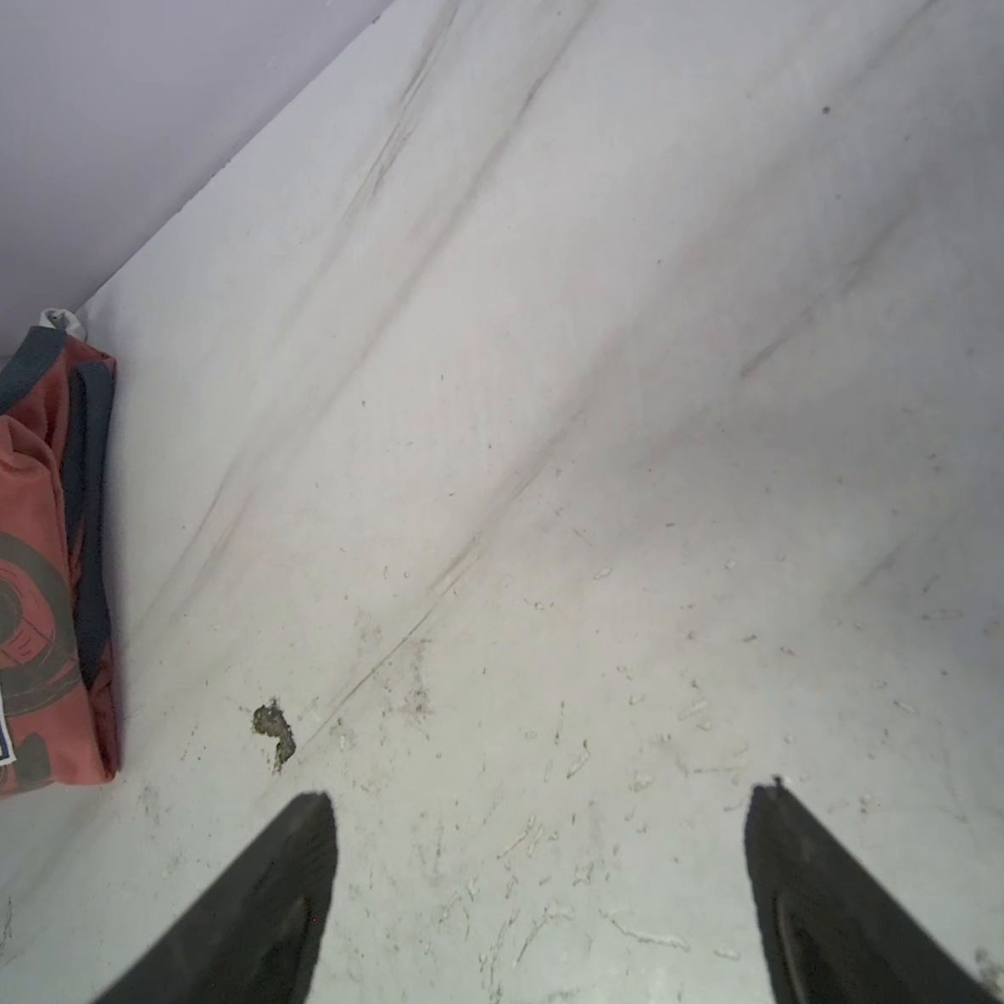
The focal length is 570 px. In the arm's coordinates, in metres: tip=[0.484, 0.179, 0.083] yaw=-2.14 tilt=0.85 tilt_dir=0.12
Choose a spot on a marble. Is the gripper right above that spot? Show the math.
Marble: pixel (727, 379)
Where the gripper would land: (680, 749)
Offset right in the picture ≈ 0.016 m
Offset up in the picture ≈ 0.088 m
Picture right, in the arm's axes = (cos(yaw), sin(yaw)) = (cos(-2.14), sin(-2.14)) = (-0.539, -0.842)
Picture up, in the arm's axes = (-sin(yaw), cos(yaw)) = (0.842, -0.539)
Move = offset right * picture right + offset up * picture up = 0.016 * (-0.539, -0.842) + 0.088 * (0.842, -0.539) = (0.065, -0.061) m
Target = tip + move = (0.484, 0.179) + (0.065, -0.061) = (0.549, 0.118) m
Distance to move = sqrt(0.065^2 + (-0.061)^2) = 0.089 m
Lined up (within 0.02 m)? 0.089 >= 0.02, so no
